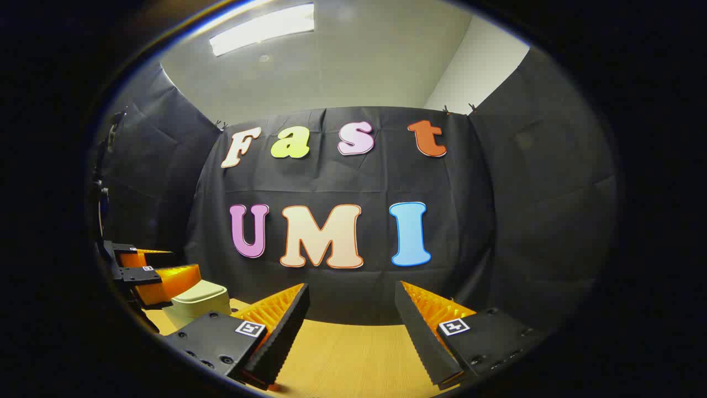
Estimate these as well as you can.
distance from camera to point (415, 229)? [millimeters] Number only. 729
Point (378, 190) and point (373, 88): which is further from the camera? point (373, 88)
Work out how far point (401, 94) is from the camera's viewpoint. [millimeters] Number only. 2173
please estimate depth for point (289, 240)
[millimeters] Number only. 776
Is the distance from the camera to point (395, 271) smaller than the distance from the camera to point (362, 171)? Write 1 for yes and 0 for no. 1
What is the true 3D distance from point (401, 94) to point (378, 190)? [millimeters] Number only. 2379
